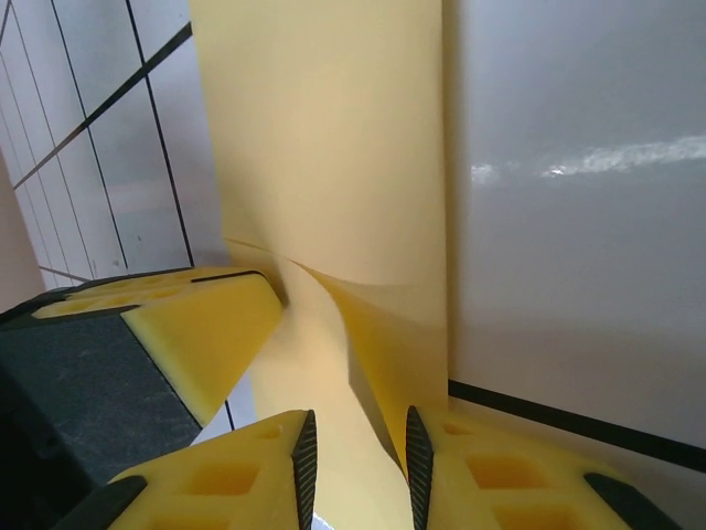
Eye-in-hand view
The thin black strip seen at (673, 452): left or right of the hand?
right

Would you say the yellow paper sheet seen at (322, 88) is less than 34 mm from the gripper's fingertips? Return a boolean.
false

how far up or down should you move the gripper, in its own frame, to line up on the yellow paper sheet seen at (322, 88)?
up 65 mm

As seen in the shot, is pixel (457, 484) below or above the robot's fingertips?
below

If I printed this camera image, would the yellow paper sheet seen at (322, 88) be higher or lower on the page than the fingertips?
higher

